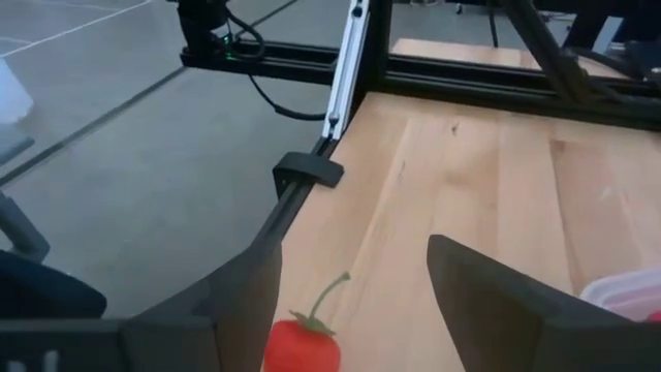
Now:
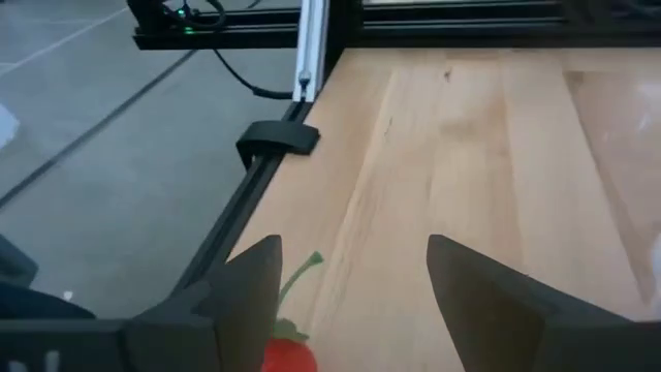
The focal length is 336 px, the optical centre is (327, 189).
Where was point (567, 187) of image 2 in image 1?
[538, 240]
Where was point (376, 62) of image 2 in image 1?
[394, 108]
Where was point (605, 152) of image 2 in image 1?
[572, 214]
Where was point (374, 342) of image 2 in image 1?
[380, 344]
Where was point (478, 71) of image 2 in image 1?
[480, 129]
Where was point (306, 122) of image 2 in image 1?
[332, 158]
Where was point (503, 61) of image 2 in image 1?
[502, 122]
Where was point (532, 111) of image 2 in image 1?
[520, 171]
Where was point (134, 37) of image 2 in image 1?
[181, 55]
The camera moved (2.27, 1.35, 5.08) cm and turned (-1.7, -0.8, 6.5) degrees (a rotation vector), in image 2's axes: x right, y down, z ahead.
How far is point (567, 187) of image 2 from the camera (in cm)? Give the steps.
Same point in image 1: (538, 240)
Lens distortion: small
Corrected for the turn = (538, 240) rotated by (1.7, 0.8, -6.5) degrees = (548, 206)
Disparity in x = 548 - 567 = -19 px
Pixels from centre = 548 - 327 = 221 px
Depth = (focal length * move right - pixels from centre * move ahead) / disparity = (336 * 2.27 - 221 * 5.08) / (-19) = (762.72 - 1122.68) / (-19) = -359.96 / (-19) = 18.9 cm
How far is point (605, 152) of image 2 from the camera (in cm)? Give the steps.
Same point in image 1: (572, 214)
Lens distortion: small
Corrected for the turn = (572, 214) rotated by (1.7, 0.8, -6.5) degrees = (580, 176)
Disparity in x = 580 - 605 = -25 px
Pixels from centre = 580 - 327 = 253 px
Depth = (focal length * move right - pixels from centre * move ahead) / disparity = (336 * 2.27 - 253 * 5.08) / (-25) = (762.72 - 1285.24) / (-25) = -522.52 / (-25) = 20.9 cm
